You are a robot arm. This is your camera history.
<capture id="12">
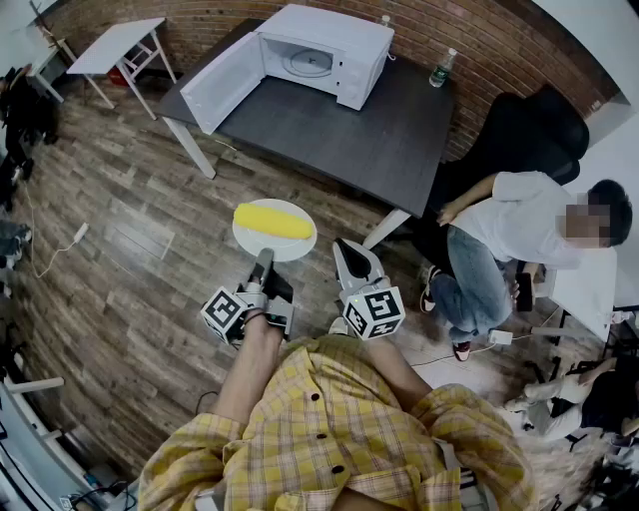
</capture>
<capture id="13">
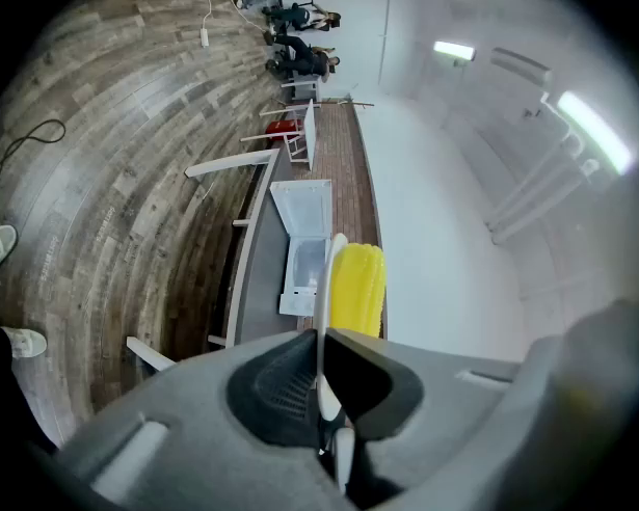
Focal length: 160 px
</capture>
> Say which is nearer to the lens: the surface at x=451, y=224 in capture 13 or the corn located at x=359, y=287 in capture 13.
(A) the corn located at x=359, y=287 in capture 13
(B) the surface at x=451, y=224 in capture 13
(A)
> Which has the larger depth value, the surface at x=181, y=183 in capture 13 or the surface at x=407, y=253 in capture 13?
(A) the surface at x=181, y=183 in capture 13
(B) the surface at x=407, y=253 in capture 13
(B)
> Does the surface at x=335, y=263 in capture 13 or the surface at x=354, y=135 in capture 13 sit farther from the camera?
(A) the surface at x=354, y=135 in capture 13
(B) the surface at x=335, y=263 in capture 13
(A)
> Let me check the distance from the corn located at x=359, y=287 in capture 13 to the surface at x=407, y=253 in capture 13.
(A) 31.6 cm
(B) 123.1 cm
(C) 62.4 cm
(B)
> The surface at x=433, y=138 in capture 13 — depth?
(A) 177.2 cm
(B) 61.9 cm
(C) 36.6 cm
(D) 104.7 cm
(A)
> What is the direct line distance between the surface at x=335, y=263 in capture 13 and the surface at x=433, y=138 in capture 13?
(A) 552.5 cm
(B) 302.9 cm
(B)
